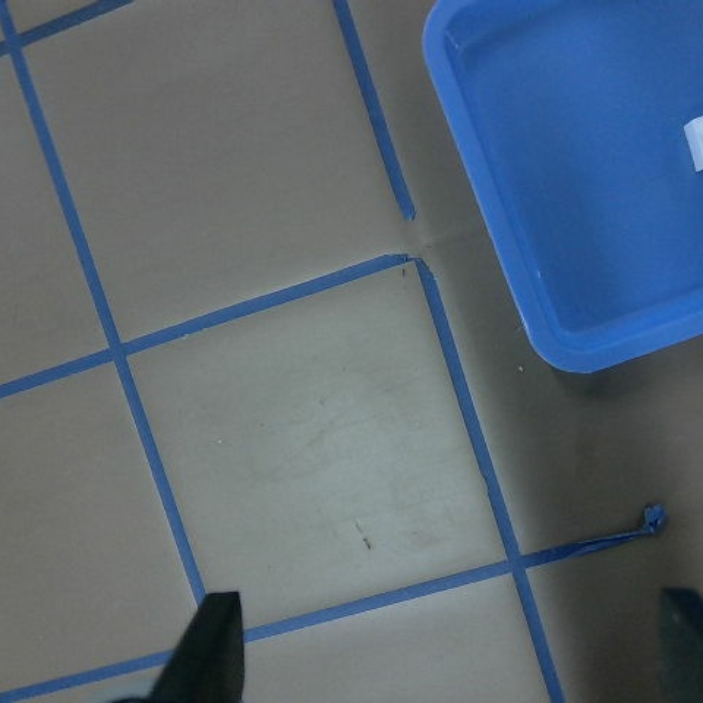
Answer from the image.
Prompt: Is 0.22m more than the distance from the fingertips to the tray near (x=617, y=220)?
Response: No.

